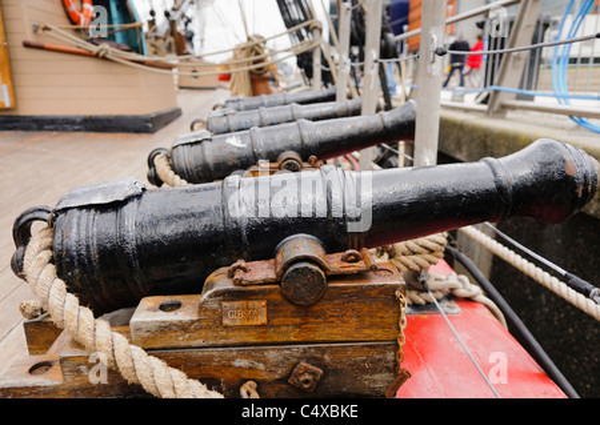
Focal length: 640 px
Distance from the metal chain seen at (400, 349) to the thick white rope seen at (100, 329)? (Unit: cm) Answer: approx 53.7 centimetres
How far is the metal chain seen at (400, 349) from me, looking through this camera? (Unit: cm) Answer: Approximately 116.9 centimetres.
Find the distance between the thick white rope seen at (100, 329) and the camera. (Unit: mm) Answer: Looks like 1113 millimetres.
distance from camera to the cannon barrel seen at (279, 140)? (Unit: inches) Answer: That's 79.2 inches.
